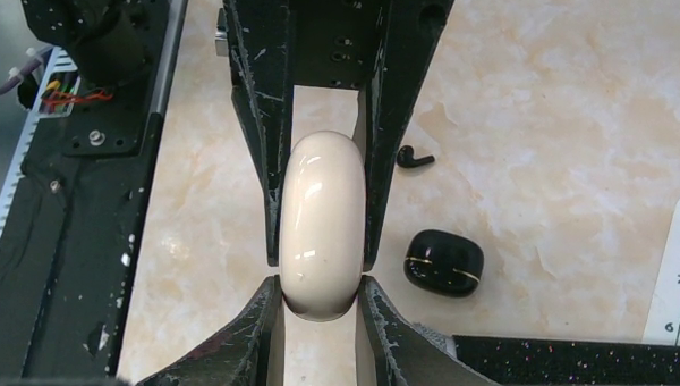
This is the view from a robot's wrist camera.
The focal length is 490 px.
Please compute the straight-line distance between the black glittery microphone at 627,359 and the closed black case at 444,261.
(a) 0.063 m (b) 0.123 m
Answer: b
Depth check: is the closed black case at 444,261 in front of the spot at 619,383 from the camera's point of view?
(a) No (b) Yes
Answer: a
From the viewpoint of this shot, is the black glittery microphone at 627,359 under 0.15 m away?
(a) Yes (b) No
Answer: b
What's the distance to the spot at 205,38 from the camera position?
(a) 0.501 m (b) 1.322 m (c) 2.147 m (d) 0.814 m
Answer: a
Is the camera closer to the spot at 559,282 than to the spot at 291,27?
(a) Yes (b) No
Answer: b
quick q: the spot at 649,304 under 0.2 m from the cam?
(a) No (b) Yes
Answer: a
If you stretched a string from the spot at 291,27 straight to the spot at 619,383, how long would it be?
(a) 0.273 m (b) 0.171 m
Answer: a
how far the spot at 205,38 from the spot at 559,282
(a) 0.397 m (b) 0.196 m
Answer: a
